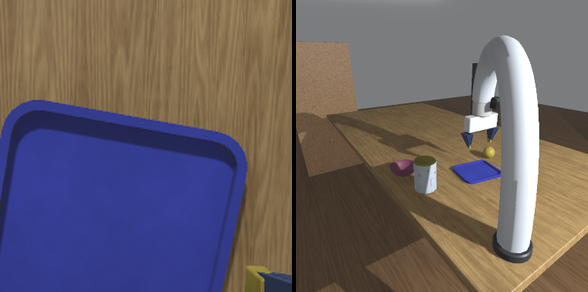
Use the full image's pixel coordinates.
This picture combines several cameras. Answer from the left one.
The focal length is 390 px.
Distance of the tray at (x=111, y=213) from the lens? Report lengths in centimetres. about 25.7 centimetres
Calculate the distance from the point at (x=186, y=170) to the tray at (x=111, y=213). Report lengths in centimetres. about 5.7 centimetres
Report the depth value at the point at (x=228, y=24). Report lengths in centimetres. about 26.4 centimetres
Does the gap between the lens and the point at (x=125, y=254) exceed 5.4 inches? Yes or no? yes
